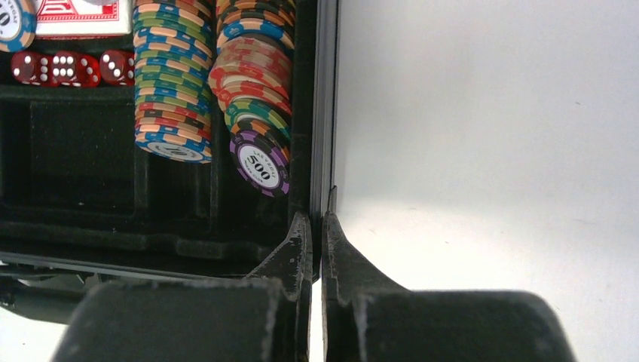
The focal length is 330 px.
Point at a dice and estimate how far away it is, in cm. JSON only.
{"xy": [116, 59], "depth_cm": 17.9}
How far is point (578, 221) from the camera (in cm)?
16.6
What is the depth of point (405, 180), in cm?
18.0
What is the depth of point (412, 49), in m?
0.173
